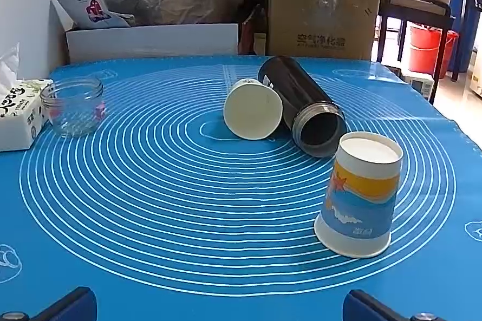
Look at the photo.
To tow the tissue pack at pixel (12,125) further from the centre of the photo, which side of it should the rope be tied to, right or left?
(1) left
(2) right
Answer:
1
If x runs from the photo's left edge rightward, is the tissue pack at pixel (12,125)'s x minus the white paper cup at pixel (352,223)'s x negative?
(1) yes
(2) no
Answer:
1
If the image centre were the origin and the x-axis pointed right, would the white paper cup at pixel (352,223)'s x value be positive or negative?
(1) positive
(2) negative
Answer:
1
